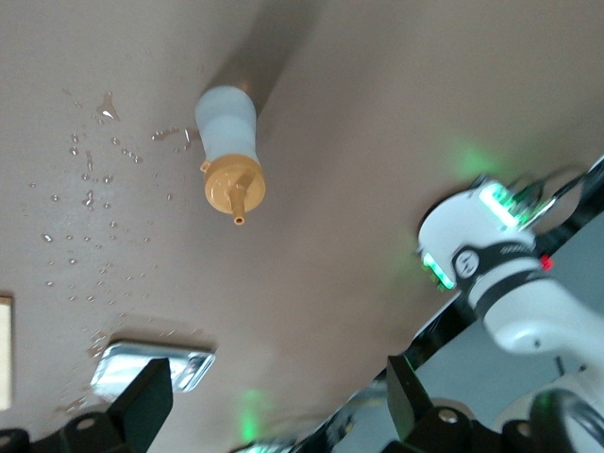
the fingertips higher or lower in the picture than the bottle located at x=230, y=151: lower
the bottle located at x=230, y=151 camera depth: 32 cm
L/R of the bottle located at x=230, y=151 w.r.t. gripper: left
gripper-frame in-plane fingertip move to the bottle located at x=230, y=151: 5 cm to the left; 11 cm up
